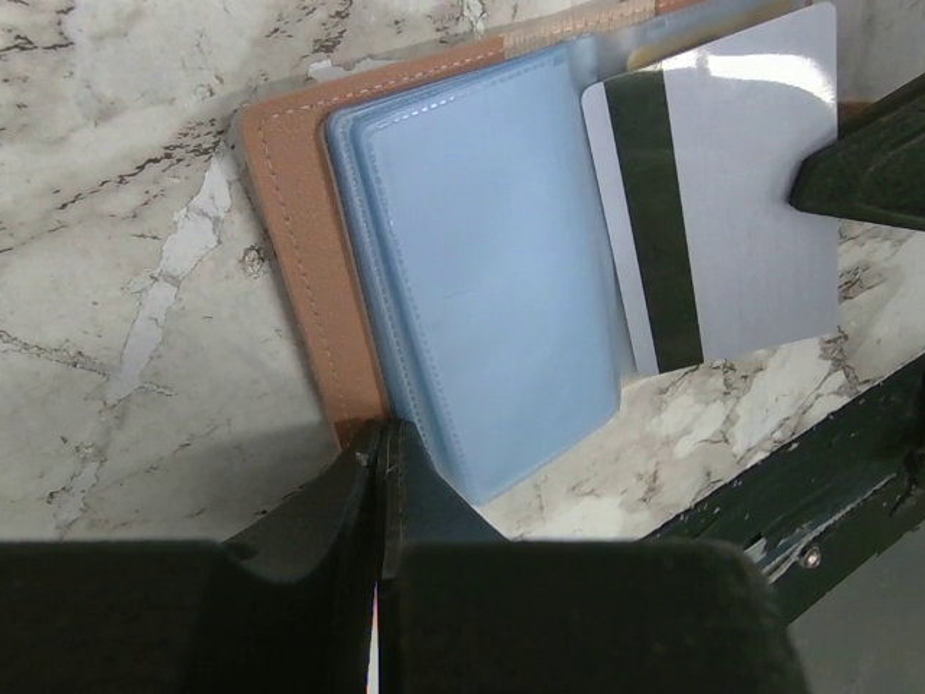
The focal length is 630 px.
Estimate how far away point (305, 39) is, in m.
0.12
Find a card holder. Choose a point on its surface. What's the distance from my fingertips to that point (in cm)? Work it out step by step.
Where the fingertips would meet: at (384, 433), depth ≈ 14.9 cm
Card holder: at (461, 155), depth ≈ 12.6 cm
Ahead = object depth - fingertip depth = 12.6 - 14.9 = -2.3 cm
Right of the fingertips ≈ 1.7 cm
Down from the fingertips ≈ -5.9 cm
Straight-line distance = √(ahead² + right² + down²) = √((-2.3)² + 1.7² + (-5.9)²) = 6.6 cm
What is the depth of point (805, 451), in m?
0.27
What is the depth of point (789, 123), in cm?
14.5
